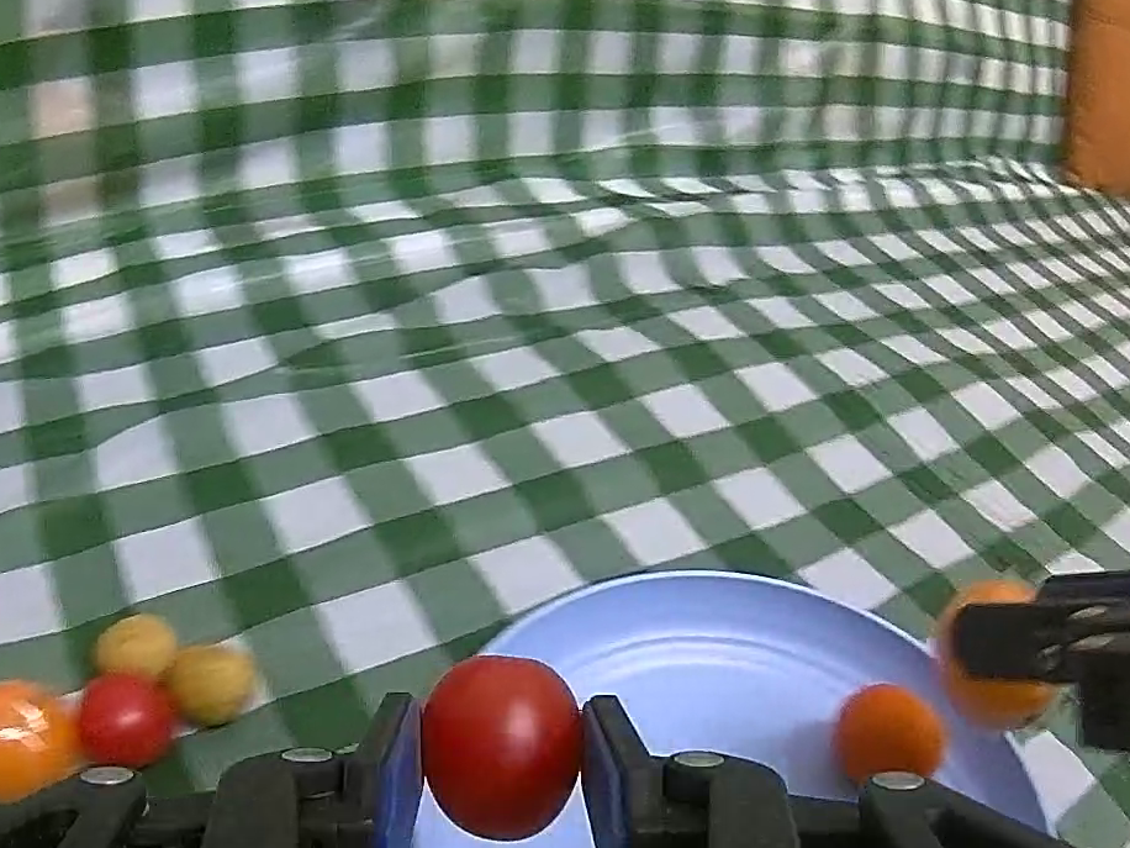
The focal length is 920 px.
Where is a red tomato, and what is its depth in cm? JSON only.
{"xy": [501, 720], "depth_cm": 14.1}
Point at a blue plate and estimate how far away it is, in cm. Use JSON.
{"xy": [740, 664], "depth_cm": 30.9}
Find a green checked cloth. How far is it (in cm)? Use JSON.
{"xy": [329, 174], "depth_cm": 54.6}
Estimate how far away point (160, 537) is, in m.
0.332
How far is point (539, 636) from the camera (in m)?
0.293
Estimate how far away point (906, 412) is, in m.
0.458
